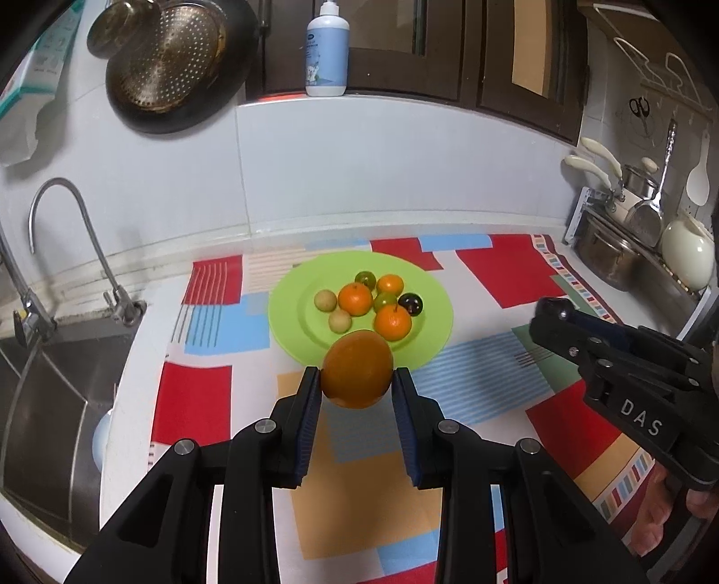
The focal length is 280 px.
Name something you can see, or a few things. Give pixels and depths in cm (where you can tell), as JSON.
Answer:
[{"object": "pan", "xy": [175, 67]}, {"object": "dark plum", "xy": [411, 304], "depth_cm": 31.6}, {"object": "colourful patterned mat", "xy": [494, 269], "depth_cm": 42.5}, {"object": "tap", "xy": [87, 222]}, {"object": "sink", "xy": [45, 382]}, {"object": "green plate", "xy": [292, 309], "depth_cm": 32.0}]

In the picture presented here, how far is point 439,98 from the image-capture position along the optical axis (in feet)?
1.21

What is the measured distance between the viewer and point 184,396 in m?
0.23

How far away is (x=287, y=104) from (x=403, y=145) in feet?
0.59

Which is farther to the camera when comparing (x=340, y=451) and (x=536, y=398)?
(x=536, y=398)

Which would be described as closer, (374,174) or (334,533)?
(334,533)

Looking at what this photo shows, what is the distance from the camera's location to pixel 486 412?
23.8cm

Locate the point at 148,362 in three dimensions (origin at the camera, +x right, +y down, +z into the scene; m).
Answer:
(-0.254, 0.070, 0.262)

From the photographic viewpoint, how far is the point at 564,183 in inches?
17.83

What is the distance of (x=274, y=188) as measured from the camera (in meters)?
0.37

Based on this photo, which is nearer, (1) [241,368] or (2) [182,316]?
(1) [241,368]

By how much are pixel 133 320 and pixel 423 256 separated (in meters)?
0.48

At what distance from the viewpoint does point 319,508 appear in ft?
0.57

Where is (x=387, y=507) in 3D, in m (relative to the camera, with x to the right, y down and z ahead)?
(0.024, 0.160, 0.174)

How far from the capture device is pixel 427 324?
31.2cm

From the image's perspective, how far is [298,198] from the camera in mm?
386

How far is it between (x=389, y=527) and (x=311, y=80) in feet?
1.65

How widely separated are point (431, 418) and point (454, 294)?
31.5 centimetres
